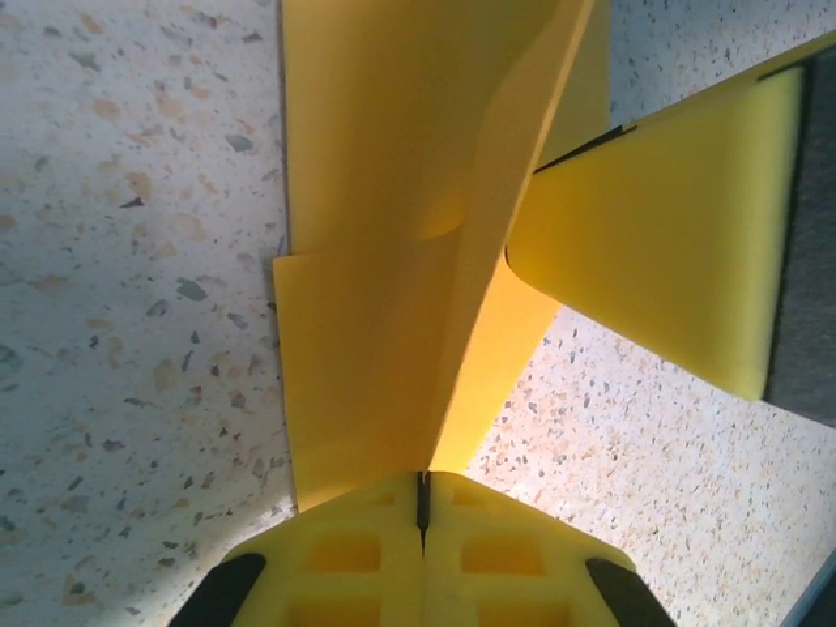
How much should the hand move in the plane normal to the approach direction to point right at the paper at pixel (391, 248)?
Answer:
0.7 cm left / 3.7 cm up
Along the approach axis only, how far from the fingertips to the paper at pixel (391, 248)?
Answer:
3.1 cm
